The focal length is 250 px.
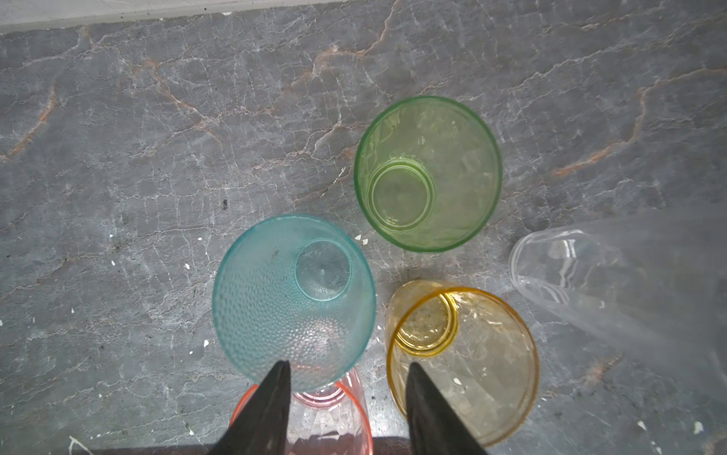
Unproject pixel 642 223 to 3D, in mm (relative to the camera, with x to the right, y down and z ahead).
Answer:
(253, -3, 217)

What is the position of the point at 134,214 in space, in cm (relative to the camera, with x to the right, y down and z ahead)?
(-20.2, -1.2, 24.3)

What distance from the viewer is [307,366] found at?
128 mm

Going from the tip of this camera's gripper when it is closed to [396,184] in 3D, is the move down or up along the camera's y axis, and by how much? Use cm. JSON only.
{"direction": "up", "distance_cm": 8.7}

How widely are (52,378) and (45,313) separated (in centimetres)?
6.0

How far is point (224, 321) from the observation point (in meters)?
0.125

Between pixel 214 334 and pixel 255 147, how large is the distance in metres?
0.168

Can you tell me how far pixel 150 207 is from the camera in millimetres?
242

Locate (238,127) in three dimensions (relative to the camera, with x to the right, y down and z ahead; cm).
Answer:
(-10.3, -8.8, 24.1)

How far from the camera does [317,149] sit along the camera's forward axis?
23.8cm

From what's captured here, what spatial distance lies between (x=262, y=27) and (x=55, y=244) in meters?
0.279

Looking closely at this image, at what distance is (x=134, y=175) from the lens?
0.243 meters

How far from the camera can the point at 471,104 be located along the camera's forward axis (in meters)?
0.234

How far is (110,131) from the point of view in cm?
24.5

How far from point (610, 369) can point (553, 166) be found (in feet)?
0.576

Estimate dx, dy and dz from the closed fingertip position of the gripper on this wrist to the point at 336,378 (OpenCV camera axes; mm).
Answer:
(-4, 16, 26)

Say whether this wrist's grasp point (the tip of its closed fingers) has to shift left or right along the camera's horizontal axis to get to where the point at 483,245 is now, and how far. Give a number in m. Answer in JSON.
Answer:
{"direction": "right", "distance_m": 0.126}

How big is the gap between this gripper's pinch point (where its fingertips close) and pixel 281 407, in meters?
0.024

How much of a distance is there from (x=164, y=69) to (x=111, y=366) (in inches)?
10.60

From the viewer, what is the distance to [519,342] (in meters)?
0.148

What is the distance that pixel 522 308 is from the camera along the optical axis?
0.230 meters

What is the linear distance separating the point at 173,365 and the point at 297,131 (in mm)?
236
